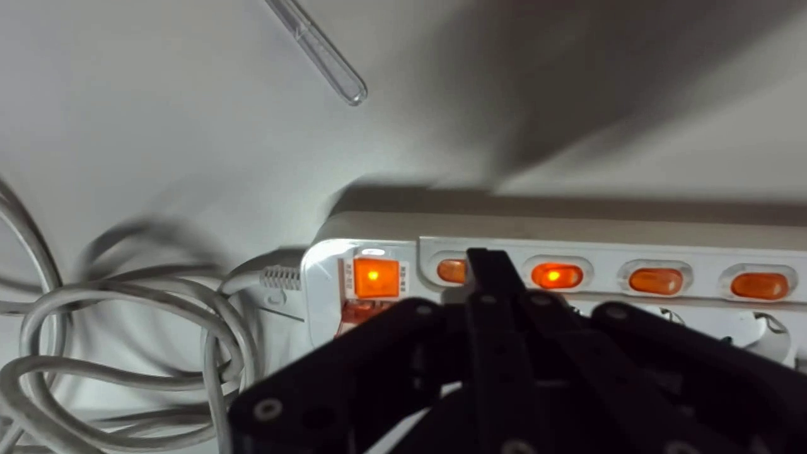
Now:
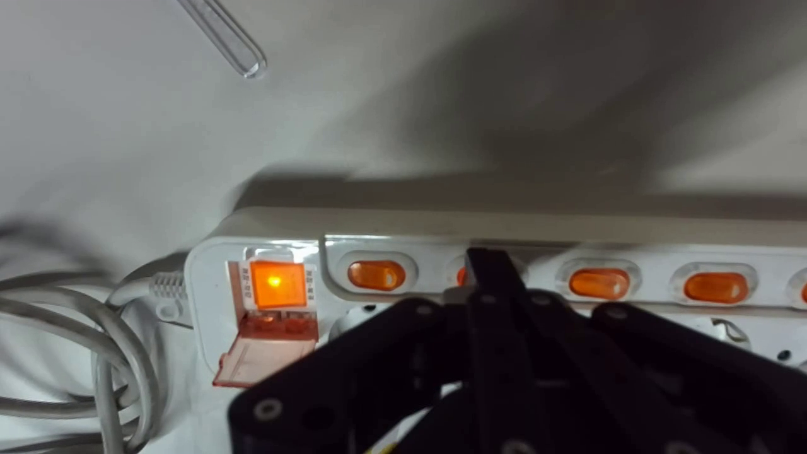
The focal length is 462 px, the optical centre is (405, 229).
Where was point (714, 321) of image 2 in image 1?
[756, 315]
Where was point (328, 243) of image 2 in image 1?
[421, 244]
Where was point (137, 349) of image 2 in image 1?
[246, 332]
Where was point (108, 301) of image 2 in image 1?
[220, 290]
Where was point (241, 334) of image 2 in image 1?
[343, 319]
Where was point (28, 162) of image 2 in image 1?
[159, 173]
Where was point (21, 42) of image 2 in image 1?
[162, 73]
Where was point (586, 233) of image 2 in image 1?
[644, 237]
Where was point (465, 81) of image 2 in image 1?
[538, 105]
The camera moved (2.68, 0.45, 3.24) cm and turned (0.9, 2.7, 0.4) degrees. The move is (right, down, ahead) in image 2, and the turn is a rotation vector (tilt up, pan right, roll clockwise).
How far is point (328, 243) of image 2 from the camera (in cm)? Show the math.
Same point in image 1: (421, 244)
Lens distortion: small
With the camera's turn undone = (421, 244) rotated by (-0.9, -2.7, -0.4) degrees = (399, 251)
Shift in x = 399 - 328 = 71 px
Pixels from centre = 399 - 405 = -6 px
Depth = (focal length * move right - pixels from centre * move ahead) / shift = (462 * 2.68 - (-6) * 3.24) / 71 = (1238.16 - (-19.44)) / 71 = 1257.6 / 71 = 17.7 cm
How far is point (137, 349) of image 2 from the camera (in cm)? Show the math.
Same point in image 1: (246, 332)
Lens distortion: small
With the camera's turn undone = (246, 332) rotated by (-0.9, -2.7, -0.4) degrees = (221, 343)
Shift in x = 221 - 137 = 84 px
Pixels from centre = 221 - 405 = -184 px
Depth = (focal length * move right - pixels from centre * move ahead) / shift = (462 * 2.68 - (-184) * 3.24) / 84 = (1238.16 - (-596.16)) / 84 = 1834.32 / 84 = 21.8 cm
